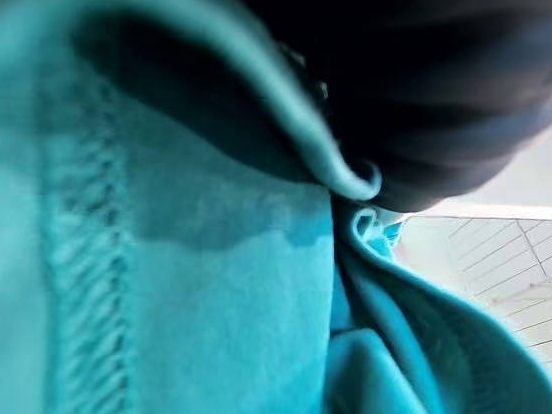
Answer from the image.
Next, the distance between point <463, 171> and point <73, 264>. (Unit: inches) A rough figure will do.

4 inches

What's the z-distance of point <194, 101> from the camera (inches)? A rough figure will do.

3 inches

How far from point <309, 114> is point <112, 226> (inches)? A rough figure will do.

2 inches

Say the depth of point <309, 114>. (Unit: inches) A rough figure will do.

3 inches

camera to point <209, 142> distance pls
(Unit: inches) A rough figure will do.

3 inches

